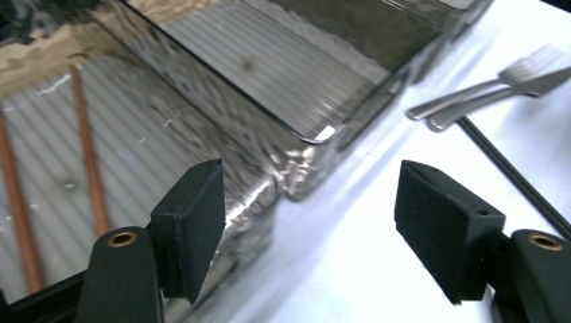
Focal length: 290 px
<question>With the surface at (248, 109) as zero, what's the depth of the surface at (546, 137) in millimetres? Number only.</question>
<answer>100</answer>
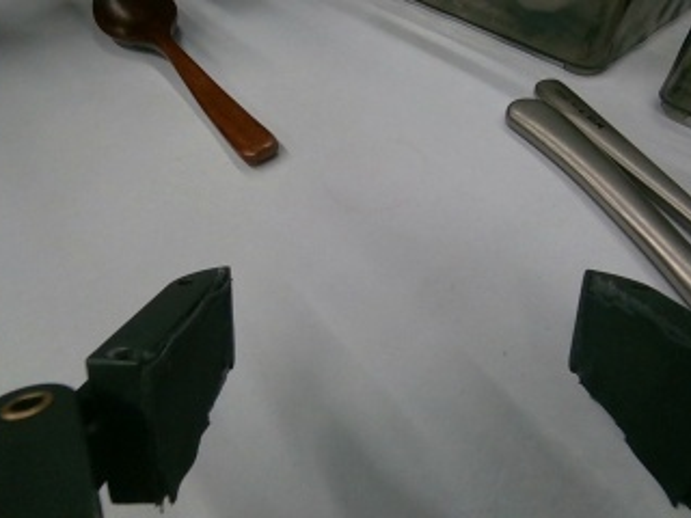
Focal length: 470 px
<question>With the surface at (670, 491) as zero, what's the depth of the surface at (672, 137) in millimetres? Number only.</question>
<answer>101</answer>
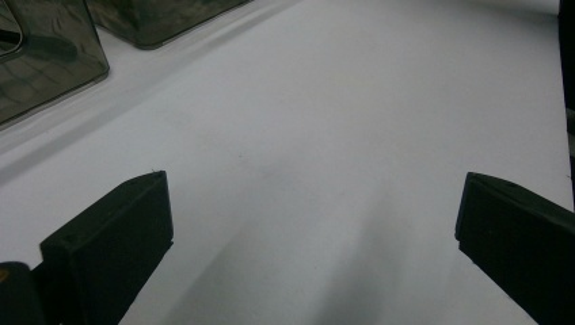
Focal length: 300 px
<question>With the surface at (338, 49) as zero, what's the depth of the surface at (555, 31) in millimetres? Number only.</question>
<answer>82</answer>
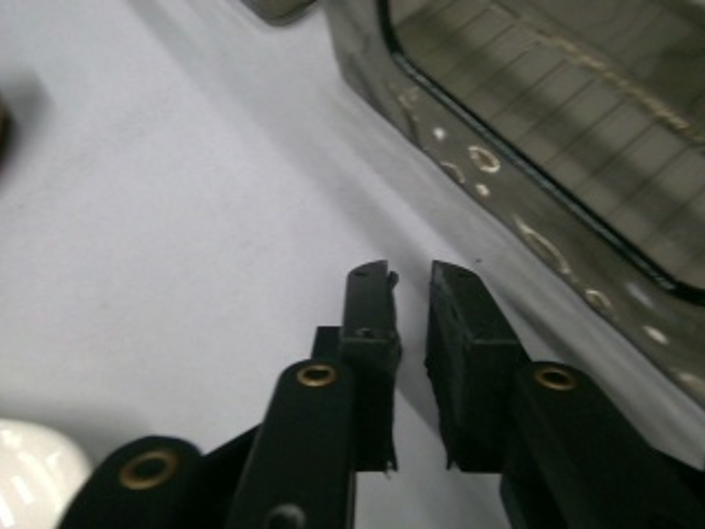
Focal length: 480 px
<question>With the surface at (344, 353) as zero, what's the depth of the surface at (258, 241) in millimetres? Number only.</question>
<answer>62</answer>
